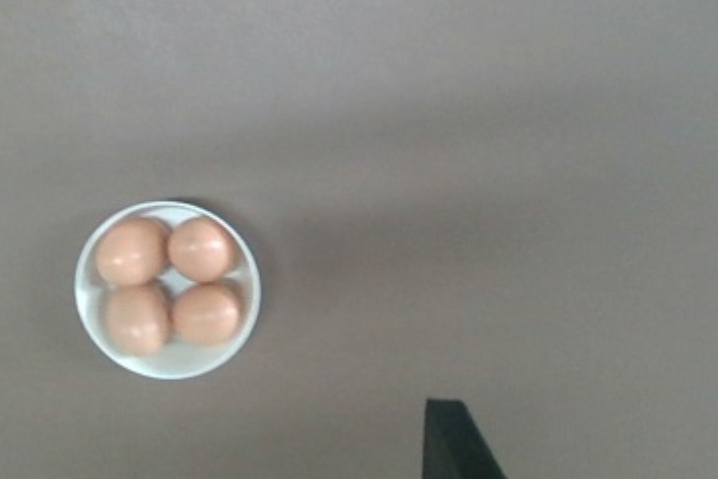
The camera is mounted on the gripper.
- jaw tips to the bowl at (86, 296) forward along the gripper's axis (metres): 0.343
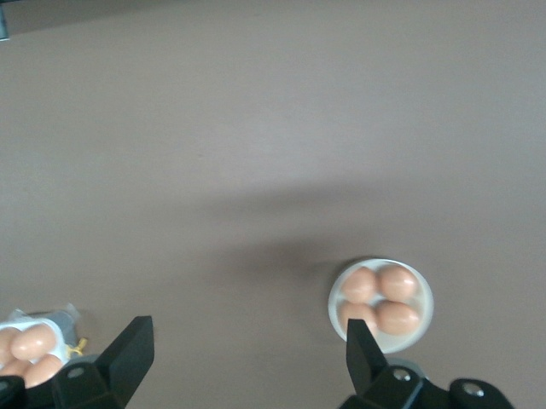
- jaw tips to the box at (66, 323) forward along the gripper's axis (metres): 0.276
